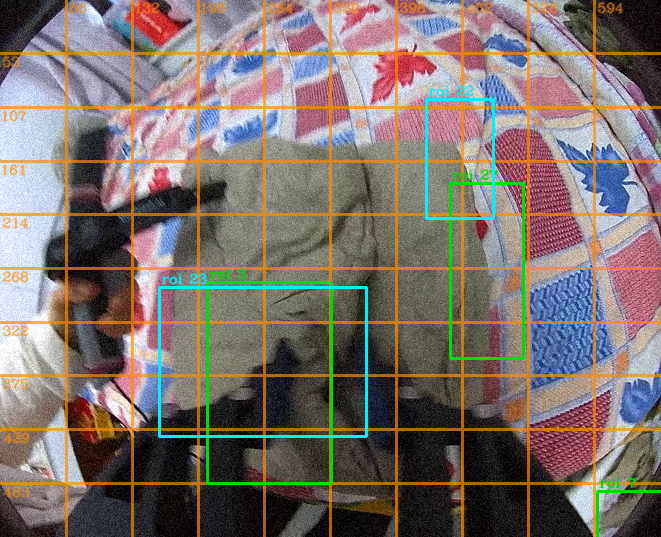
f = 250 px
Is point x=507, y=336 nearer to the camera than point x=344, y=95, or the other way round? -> Point x=507, y=336, I think.
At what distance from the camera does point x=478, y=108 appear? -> 8.4 inches or so.
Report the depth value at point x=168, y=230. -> That's 16.8 inches.
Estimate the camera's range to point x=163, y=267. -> It's 16.2 inches away.
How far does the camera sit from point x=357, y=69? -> About 13.0 inches from the camera.
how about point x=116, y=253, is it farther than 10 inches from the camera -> no
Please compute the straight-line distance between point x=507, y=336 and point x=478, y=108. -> It comes to 10.3 inches.
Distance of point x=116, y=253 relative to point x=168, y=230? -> About 12.3 inches.
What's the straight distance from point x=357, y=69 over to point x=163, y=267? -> ~20.1 inches
